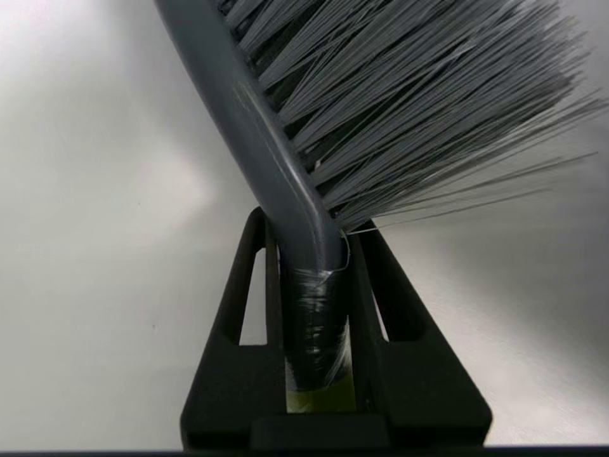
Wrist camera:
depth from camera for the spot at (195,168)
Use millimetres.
159 mm
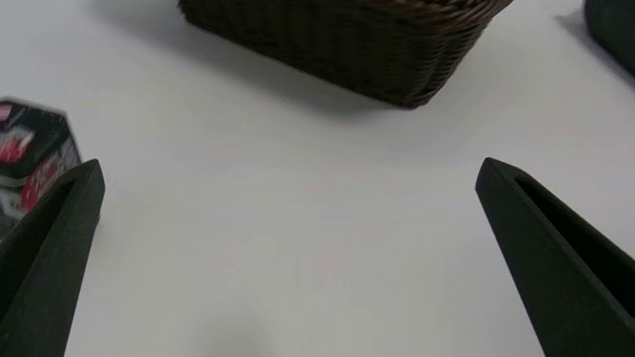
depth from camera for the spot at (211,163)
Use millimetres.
320 mm
